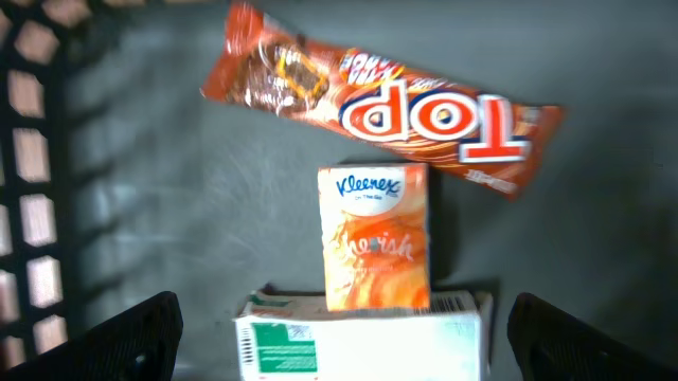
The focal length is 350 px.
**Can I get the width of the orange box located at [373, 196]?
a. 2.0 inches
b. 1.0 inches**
a.

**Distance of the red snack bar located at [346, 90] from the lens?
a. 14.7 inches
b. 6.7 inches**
b.

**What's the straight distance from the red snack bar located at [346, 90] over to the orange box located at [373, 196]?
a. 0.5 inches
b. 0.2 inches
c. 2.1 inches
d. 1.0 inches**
c.

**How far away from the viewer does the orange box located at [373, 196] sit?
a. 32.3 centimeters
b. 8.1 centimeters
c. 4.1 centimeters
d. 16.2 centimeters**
d.

